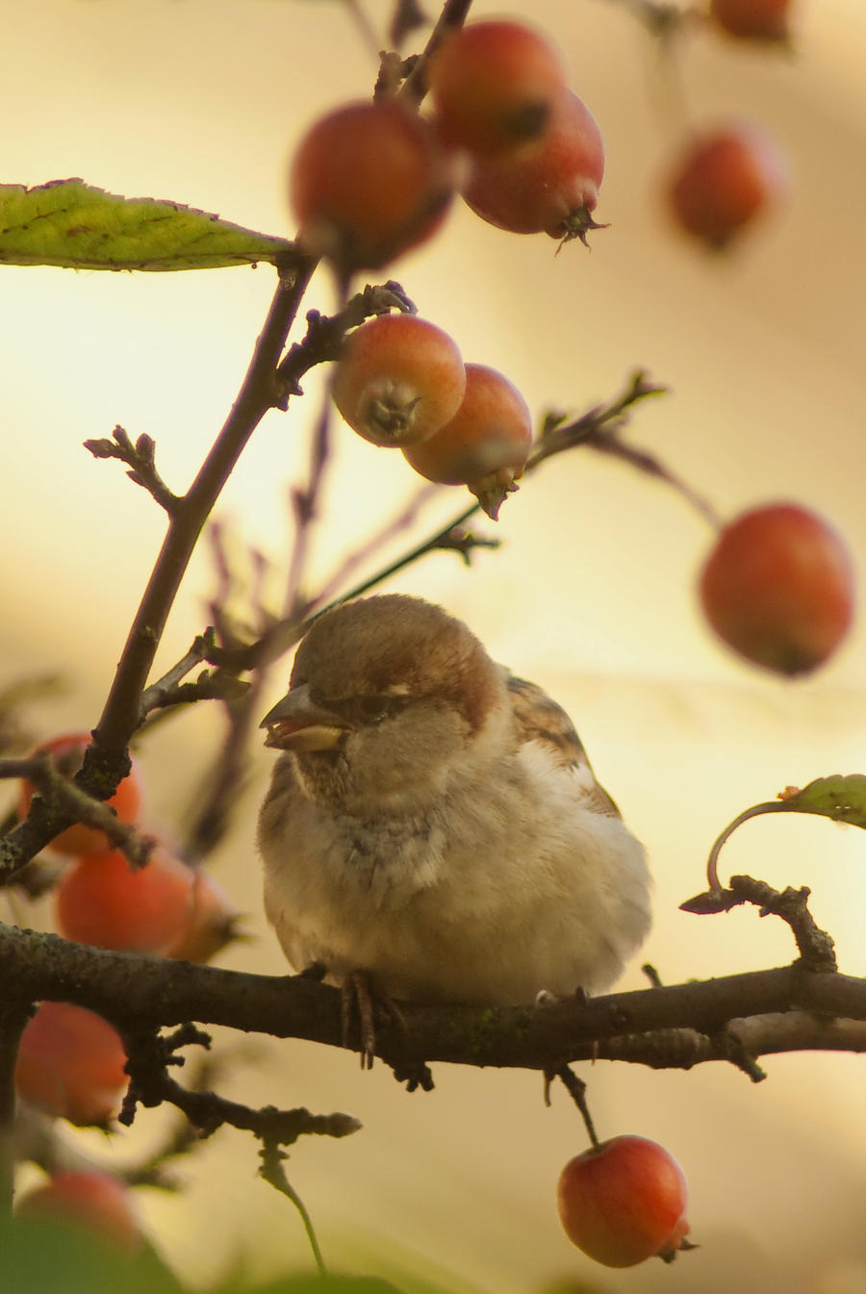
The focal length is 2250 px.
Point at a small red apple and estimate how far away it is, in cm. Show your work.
Position in the image: (779, 588)
Edge pixels: (761, 507), (799, 673)
Size in the image = √((799 − 761)² + (673 − 507)²) = 170 px
Actual size ≈ 2.5 cm
Depth = focal length × actual size ÷ size in the image = 2250 × 2.5 ÷ 170 = 33.1 cm
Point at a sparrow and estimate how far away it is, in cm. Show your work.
Position in the image: (441, 821)
Edge pixels: (300, 646), (573, 991)
Size in the image = √((573 − 300)² + (991 − 646)²) = 440 px
Actual size ≈ 9.5 cm
Depth = focal length × actual size ÷ size in the image = 2250 × 9.5 ÷ 440 = 48.6 cm
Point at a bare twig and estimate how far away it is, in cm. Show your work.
Position in the image: (209, 1103)
Edge pixels: (128, 1064), (356, 1131)
Size in the image = √((356 − 128)² + (1131 − 1064)²) = 238 px
Actual size ≈ 4.1 cm
Depth = focal length × actual size ÷ size in the image = 2250 × 4.1 ÷ 238 = 38.8 cm
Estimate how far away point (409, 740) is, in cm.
49.8
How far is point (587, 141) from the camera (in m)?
0.315
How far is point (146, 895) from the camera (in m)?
0.388
